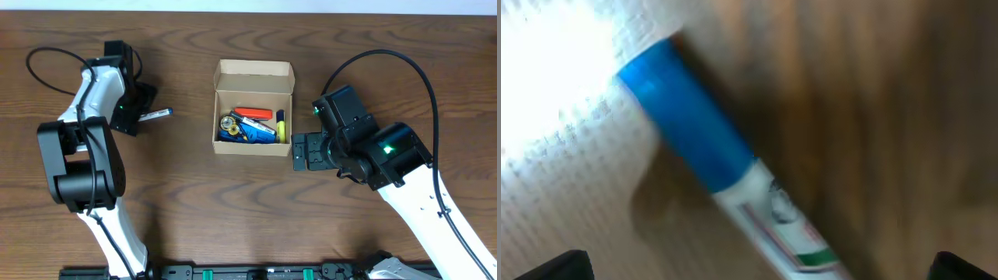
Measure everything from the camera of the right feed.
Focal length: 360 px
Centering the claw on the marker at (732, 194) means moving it one centimetre left and two centimetres up.
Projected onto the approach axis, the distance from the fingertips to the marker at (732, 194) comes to one centimetre.
